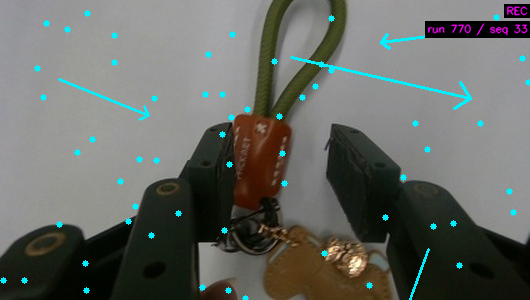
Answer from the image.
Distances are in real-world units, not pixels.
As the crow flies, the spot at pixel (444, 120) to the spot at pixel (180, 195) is 0.12 meters.
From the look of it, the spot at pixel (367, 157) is 0.08 meters from the camera.
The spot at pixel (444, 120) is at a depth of 0.12 meters.
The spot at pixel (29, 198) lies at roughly 0.13 meters from the camera.
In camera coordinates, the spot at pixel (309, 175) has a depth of 0.13 meters.
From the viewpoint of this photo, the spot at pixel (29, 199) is 0.13 meters away.
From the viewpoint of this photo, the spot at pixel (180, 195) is 0.07 meters away.
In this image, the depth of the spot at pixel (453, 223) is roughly 0.06 meters.
